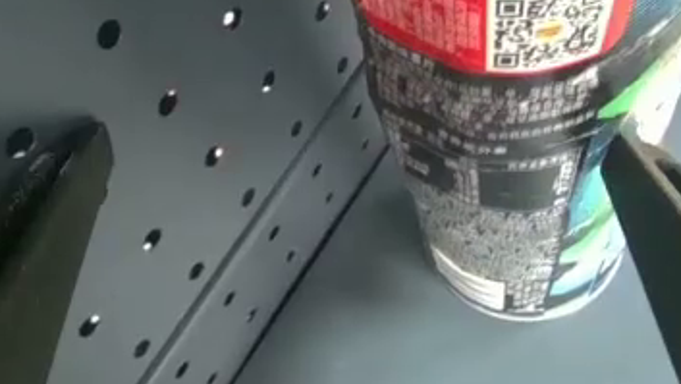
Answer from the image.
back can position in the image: (517, 64)
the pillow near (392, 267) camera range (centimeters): Not visible.
